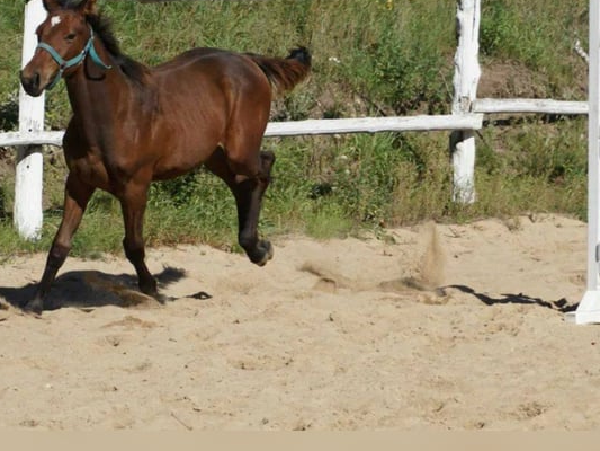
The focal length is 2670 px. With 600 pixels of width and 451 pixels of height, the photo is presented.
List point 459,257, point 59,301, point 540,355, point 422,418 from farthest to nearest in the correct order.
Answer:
point 459,257 → point 59,301 → point 540,355 → point 422,418

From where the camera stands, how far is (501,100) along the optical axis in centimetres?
2141

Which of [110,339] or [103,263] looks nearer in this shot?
[110,339]

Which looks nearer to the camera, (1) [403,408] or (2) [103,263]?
(1) [403,408]

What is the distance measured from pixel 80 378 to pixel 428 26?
12.3 metres

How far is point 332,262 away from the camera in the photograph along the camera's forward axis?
18.8m

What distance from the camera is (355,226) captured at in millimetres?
20468

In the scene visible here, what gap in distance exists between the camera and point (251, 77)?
1718 cm

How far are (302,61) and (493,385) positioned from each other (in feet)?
19.3

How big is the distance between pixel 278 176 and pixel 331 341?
6.71 metres

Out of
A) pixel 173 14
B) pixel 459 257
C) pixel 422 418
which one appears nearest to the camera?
pixel 422 418

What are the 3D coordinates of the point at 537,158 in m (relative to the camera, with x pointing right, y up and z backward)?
(2.04, 0.58, -22.93)

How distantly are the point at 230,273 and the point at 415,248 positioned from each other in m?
2.22

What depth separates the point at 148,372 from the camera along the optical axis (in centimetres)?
1313

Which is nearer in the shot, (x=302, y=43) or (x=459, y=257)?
(x=459, y=257)

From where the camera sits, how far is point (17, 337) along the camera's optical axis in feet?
47.8

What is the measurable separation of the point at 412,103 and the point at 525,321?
811cm

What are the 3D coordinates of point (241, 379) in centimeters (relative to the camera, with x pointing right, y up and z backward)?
(-28, -74, -1290)

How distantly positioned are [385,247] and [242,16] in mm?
4546

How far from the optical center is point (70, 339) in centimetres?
1442

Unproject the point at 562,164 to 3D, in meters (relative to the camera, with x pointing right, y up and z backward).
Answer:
(2.25, 0.53, -22.89)

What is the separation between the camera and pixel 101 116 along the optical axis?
15064 mm

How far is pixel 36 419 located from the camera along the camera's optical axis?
37.8ft
